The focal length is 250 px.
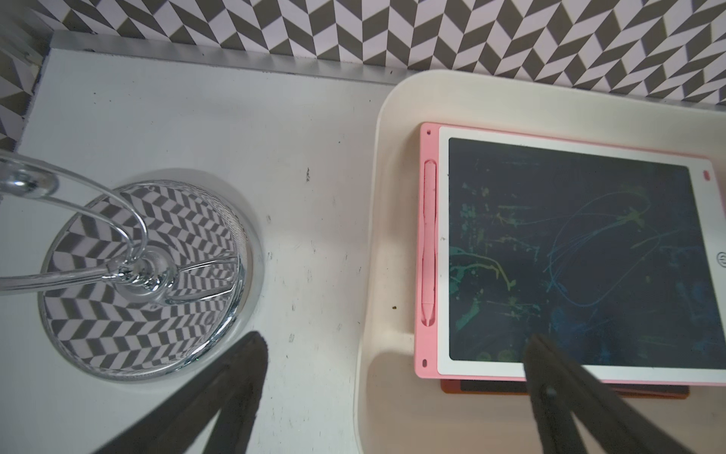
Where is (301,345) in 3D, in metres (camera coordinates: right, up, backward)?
(-0.060, -0.089, -0.212)

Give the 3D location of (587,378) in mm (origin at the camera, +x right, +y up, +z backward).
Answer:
(61, -39, -72)

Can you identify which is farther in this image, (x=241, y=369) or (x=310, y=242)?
(x=310, y=242)

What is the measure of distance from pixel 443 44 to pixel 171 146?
0.953 ft

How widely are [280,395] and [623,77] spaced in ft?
1.471

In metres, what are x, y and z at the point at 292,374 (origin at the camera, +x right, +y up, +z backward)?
(-0.065, -0.109, -0.206)

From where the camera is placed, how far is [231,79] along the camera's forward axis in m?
0.279

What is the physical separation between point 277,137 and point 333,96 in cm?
7.8

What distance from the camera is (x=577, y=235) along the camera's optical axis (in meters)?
0.198

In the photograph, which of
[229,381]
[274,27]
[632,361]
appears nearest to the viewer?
[229,381]

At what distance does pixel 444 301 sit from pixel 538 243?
84 millimetres

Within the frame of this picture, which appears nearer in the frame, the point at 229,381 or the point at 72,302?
the point at 229,381

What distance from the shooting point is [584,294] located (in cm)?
19.0

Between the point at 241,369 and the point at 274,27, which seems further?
the point at 274,27

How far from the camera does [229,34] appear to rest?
0.880 ft

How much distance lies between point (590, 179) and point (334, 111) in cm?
24.9

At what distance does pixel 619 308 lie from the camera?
190 mm

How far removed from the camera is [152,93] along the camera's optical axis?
0.275m

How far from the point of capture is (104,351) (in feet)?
0.657

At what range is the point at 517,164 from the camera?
21.2 centimetres

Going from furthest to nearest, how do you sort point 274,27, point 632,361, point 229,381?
point 274,27 > point 632,361 > point 229,381

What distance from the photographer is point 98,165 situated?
248 mm

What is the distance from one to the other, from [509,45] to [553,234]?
184 millimetres
